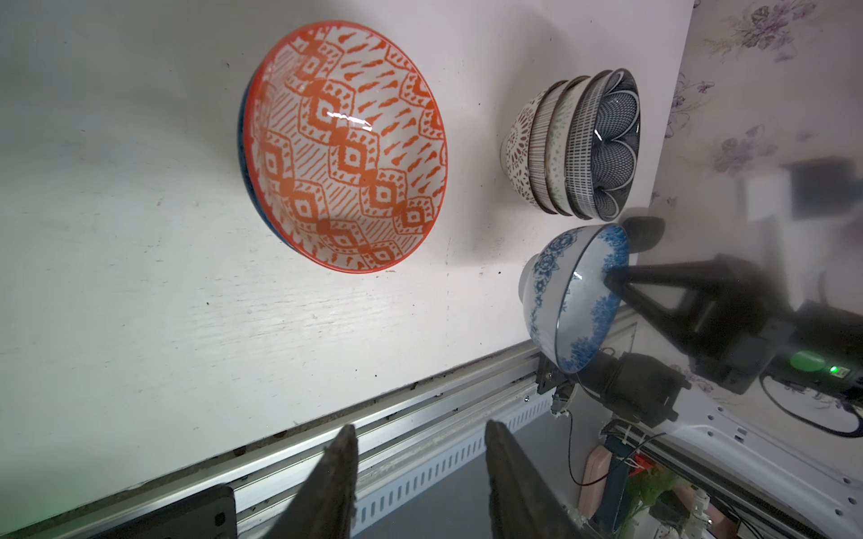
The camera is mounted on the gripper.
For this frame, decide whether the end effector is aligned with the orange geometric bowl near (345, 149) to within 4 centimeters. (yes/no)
No.

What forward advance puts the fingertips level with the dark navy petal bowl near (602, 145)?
The dark navy petal bowl near (602, 145) is 25.5 centimeters ahead.

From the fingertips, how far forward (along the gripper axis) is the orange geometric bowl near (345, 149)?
15.3 centimeters or so.

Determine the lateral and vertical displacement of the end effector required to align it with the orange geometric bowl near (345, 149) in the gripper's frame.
Aligning the claw with the orange geometric bowl near (345, 149) in the gripper frame takes 5.5 centimeters left and 6.2 centimeters up.

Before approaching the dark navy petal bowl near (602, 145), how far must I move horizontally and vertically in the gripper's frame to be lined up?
The alignment correction needed for the dark navy petal bowl near (602, 145) in the end effector's frame is 17.4 centimeters right and 5.3 centimeters up.

